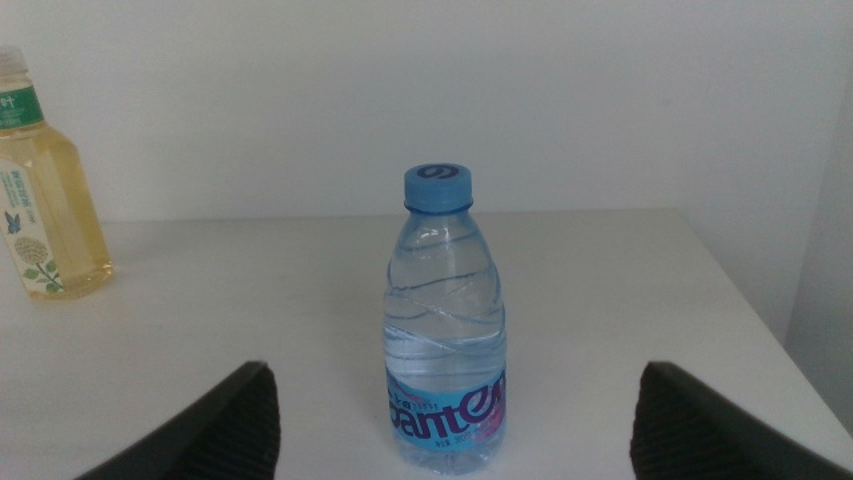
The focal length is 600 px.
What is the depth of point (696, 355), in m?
0.40
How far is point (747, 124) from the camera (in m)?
0.58
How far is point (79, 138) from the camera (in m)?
0.63
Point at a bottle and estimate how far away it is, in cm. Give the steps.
Position in the image: (445, 334)
Opposite edges: (384, 319), (504, 319)
Span in the image = 504 - 384 = 120 px
True span ≈ 5.9 cm
Distance from the camera = focal length * true span / span in the image = 600 * 5.9 / 120 = 29.5 cm
